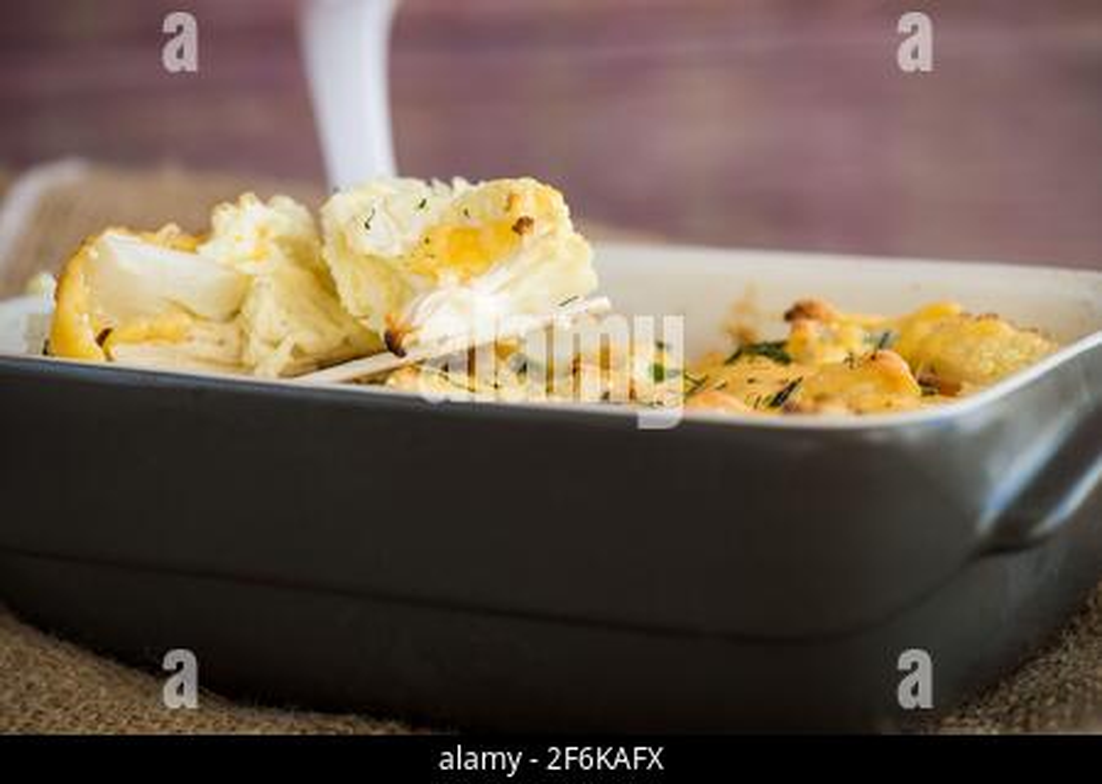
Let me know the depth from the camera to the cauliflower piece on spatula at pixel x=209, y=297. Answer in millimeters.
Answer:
590 millimeters.
